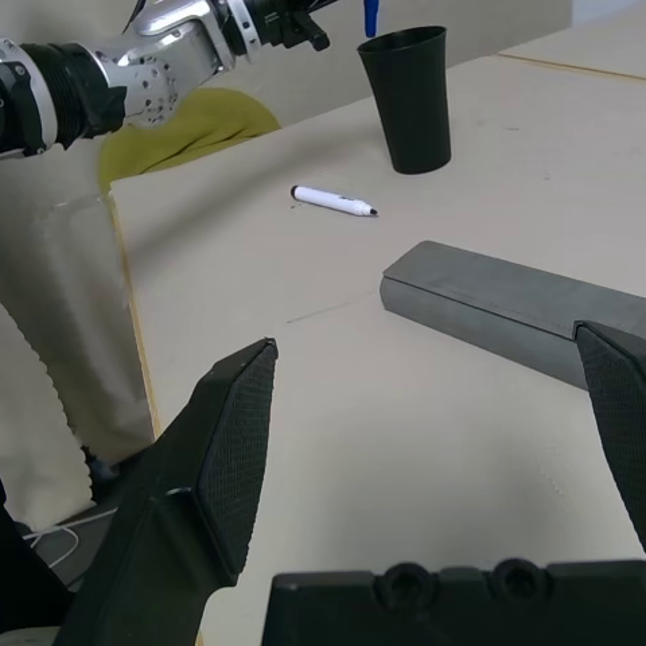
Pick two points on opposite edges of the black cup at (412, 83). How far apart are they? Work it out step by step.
True span ≈ 13.2 cm
Edges: (400, 31), (434, 170)
Span in the image = sqrt((434 - 400)^2 + (170 - 31)^2) = 143 px
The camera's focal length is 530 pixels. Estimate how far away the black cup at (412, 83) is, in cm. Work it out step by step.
Depth = focal length * true span / span in the image = 530 * 13.2 / 143 = 48.9 cm
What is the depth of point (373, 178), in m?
0.542
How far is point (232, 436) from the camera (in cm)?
9.5
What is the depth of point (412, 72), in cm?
46.0
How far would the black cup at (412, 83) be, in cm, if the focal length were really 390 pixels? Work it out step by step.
Depth = focal length * true span / span in the image = 390 * 13.2 / 143 = 36.0 cm
